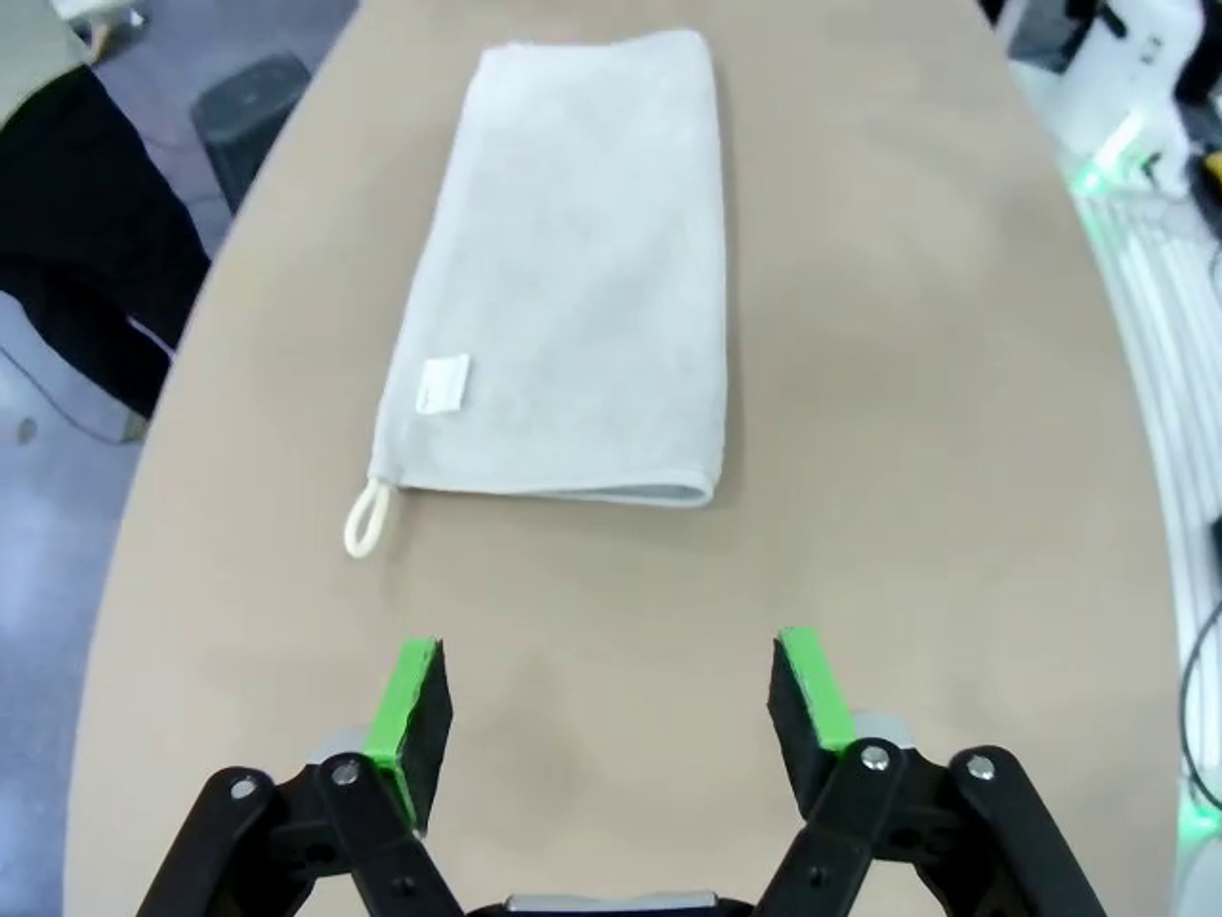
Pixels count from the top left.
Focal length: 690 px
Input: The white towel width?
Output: 17.6 cm
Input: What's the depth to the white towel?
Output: 35.3 cm
